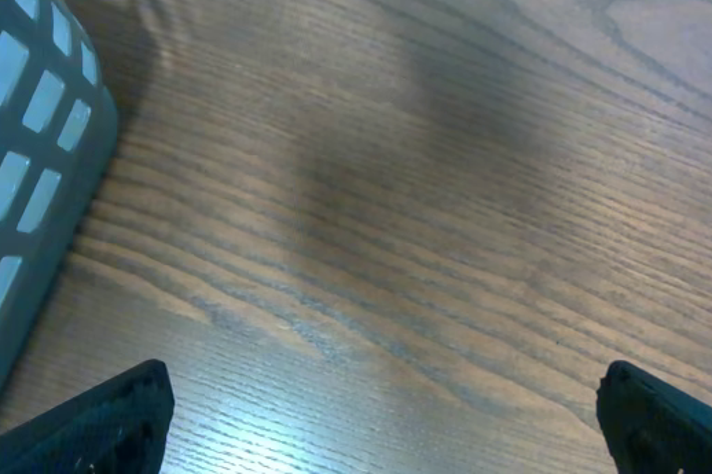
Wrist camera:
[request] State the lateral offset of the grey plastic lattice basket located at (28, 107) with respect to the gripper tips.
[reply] 4.9in to the left, approximately.
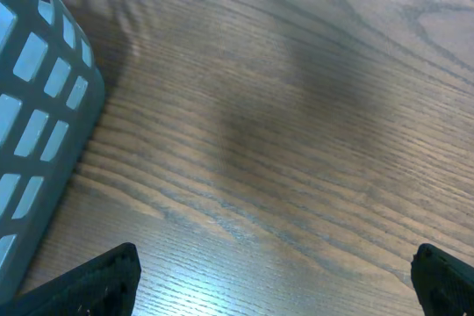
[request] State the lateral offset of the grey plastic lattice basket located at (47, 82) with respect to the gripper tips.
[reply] 4.9in to the left, approximately.
